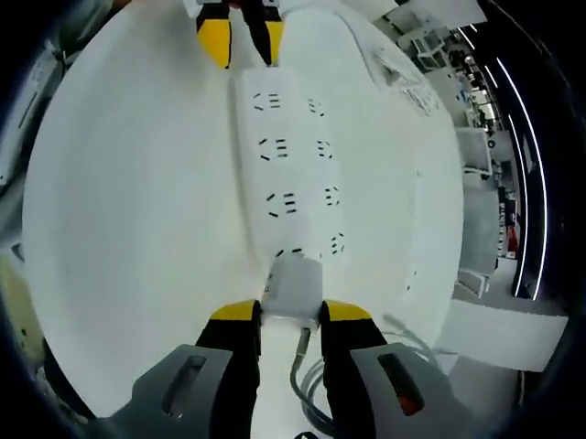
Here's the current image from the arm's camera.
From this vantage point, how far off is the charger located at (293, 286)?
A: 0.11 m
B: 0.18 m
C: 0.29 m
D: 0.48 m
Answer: A
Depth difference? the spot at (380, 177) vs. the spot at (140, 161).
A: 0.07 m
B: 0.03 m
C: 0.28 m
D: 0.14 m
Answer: D
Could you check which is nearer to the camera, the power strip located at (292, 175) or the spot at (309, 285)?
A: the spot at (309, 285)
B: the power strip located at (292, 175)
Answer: A
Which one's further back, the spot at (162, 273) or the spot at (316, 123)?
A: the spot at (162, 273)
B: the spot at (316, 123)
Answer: B
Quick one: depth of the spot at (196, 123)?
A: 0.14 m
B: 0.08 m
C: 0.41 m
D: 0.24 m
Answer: A
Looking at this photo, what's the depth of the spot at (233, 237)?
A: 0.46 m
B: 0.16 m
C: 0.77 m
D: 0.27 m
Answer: B
